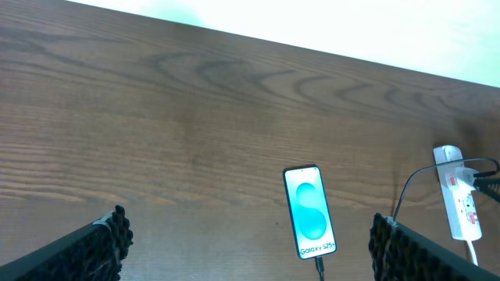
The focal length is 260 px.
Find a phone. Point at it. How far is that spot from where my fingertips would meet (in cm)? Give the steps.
Where the fingertips would meet: at (249, 230), depth ≈ 9.5 cm
Phone: at (306, 196), depth ≈ 47.0 cm
Forward = object depth - fingertip depth = 47.0 - 9.5 = 37.5 cm
Right of the fingertips ≈ 10.2 cm
Down from the fingertips ≈ 6.9 cm
Straight-line distance = √(forward² + right² + down²) = √(37.5² + 10.2² + 6.9²) = 39.5 cm
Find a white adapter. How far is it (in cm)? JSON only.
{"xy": [455, 175], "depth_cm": 52.8}
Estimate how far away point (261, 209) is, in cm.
44.9
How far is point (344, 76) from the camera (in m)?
0.589
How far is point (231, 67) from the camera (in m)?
0.513
